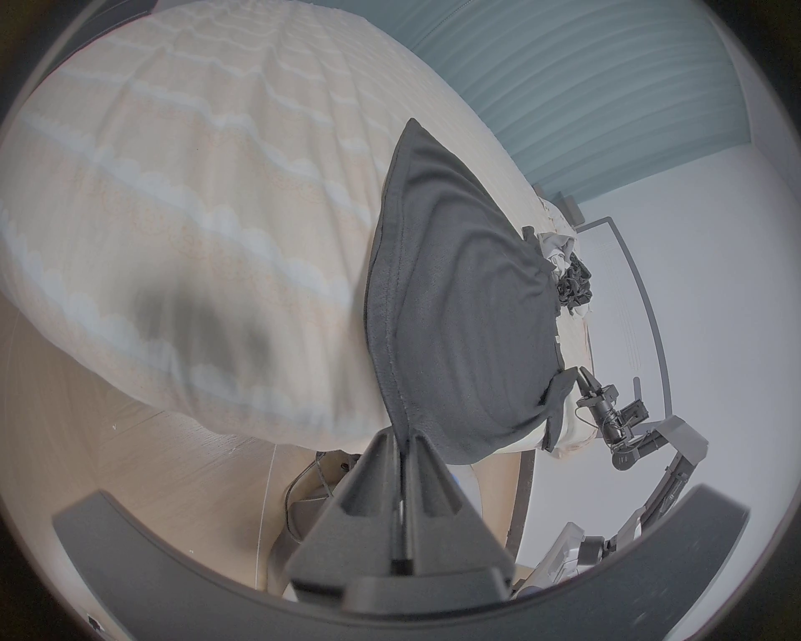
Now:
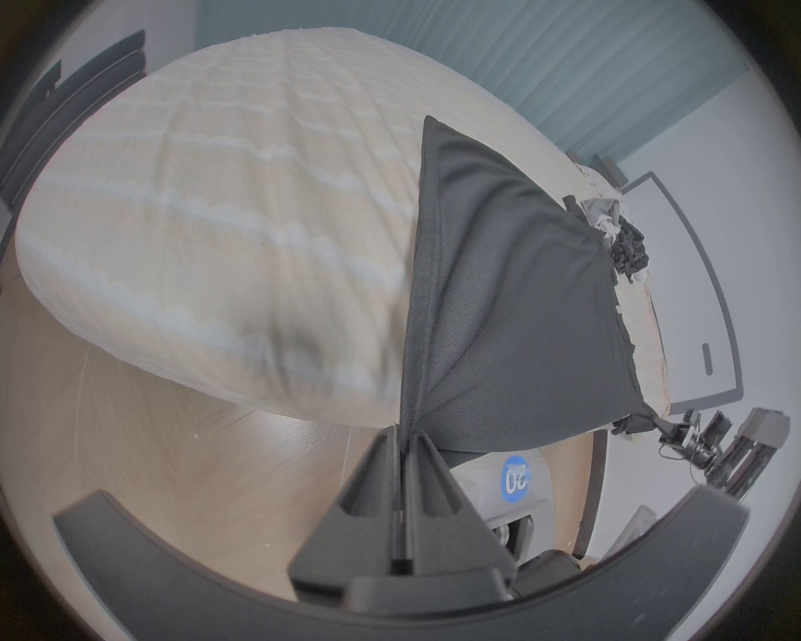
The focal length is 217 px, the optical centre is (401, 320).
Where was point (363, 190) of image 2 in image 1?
[317, 181]
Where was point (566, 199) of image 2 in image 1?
[525, 229]
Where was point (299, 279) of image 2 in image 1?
[219, 278]
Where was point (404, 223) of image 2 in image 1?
[357, 227]
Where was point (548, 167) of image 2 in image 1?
[513, 196]
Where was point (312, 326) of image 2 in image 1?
[227, 339]
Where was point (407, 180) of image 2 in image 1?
[370, 180]
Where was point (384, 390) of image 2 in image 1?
[308, 419]
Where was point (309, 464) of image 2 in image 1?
[233, 469]
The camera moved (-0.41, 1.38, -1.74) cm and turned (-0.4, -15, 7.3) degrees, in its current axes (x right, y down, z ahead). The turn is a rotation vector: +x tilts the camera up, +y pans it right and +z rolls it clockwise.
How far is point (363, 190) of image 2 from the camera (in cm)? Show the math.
Same point in image 1: (317, 181)
Lens distortion: too large to triangulate
Estimated depth ≈ 16.9 cm
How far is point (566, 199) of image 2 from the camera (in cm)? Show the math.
Same point in image 1: (525, 229)
Lens distortion: too large to triangulate
Estimated depth ≈ 42.4 cm
